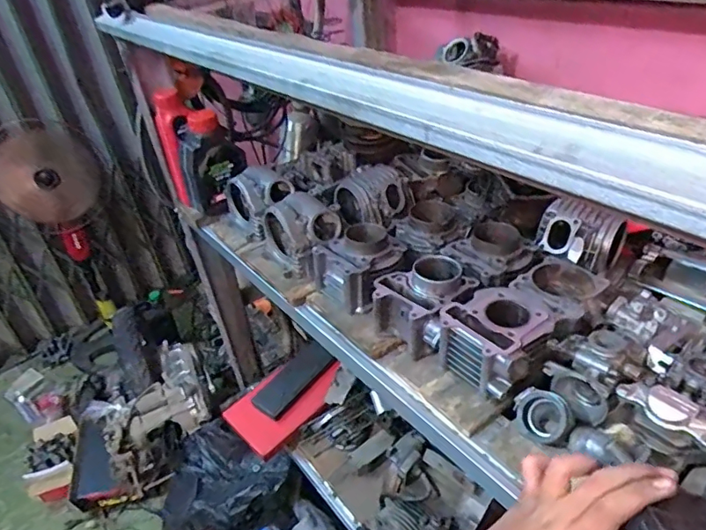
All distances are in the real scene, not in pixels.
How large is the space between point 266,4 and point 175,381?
1.159 meters

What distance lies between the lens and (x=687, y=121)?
0.283 m

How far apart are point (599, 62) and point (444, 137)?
0.713 m

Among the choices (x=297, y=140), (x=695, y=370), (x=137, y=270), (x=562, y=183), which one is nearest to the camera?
(x=562, y=183)

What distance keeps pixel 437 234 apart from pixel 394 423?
558 millimetres

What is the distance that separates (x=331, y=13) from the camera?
118.5cm

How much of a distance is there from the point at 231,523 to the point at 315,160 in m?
0.996

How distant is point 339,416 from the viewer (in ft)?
4.093

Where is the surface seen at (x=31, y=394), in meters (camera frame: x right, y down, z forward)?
(-1.280, 0.517, 2.102)

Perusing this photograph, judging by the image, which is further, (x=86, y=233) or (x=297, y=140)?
(x=86, y=233)

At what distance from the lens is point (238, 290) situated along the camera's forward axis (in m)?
1.278

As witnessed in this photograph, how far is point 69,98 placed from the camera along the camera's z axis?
1.585 metres

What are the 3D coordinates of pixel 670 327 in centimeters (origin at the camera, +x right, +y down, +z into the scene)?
(37.5, 7.4, 62.4)

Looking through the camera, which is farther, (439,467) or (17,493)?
(17,493)

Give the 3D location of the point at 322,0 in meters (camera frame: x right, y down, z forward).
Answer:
(-0.067, -0.586, 1.170)

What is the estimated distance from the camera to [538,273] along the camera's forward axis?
0.721 m

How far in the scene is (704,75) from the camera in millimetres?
793

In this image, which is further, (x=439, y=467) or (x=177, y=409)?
(x=177, y=409)

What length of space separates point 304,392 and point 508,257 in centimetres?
74.3

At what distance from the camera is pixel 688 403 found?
51.4 centimetres

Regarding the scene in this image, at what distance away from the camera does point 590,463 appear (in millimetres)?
419

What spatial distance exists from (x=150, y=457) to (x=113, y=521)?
0.933ft

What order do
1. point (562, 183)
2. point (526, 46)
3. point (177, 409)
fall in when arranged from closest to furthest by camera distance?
point (562, 183) → point (526, 46) → point (177, 409)
